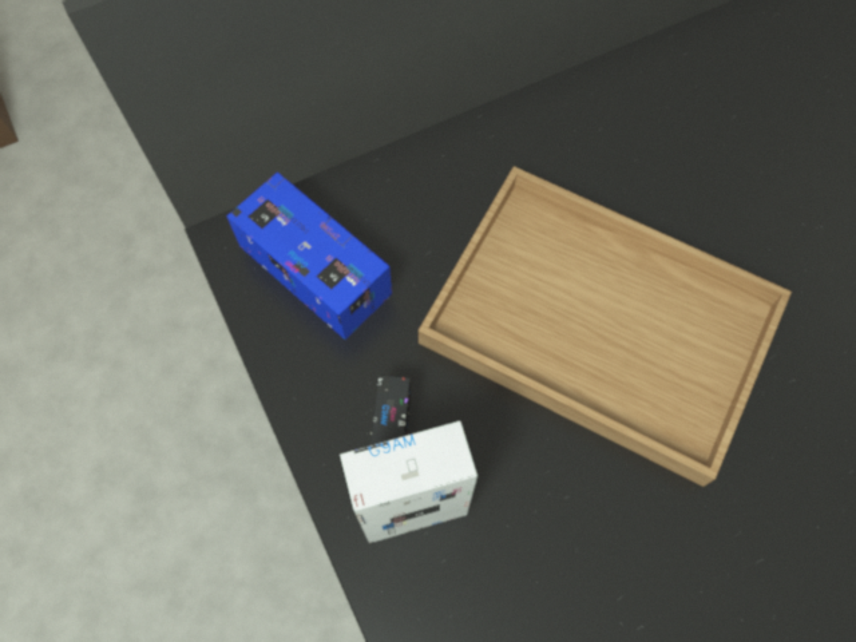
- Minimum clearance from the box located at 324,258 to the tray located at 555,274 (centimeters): 6 centimeters
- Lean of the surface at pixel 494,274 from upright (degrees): 90 deg
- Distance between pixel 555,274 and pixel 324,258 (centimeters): 29 centimeters
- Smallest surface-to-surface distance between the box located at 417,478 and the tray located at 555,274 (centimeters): 12 centimeters
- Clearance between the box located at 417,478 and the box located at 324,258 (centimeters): 19 centimeters
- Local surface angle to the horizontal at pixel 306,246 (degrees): 0 deg
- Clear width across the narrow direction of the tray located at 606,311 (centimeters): 24 centimeters
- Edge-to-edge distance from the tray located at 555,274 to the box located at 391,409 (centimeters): 6 centimeters
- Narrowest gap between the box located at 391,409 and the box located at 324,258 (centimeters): 8 centimeters
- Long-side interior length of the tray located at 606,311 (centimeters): 35 centimeters
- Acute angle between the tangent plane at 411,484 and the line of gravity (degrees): 89 deg
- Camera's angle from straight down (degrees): 22 deg
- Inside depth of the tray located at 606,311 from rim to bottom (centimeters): 3 centimeters
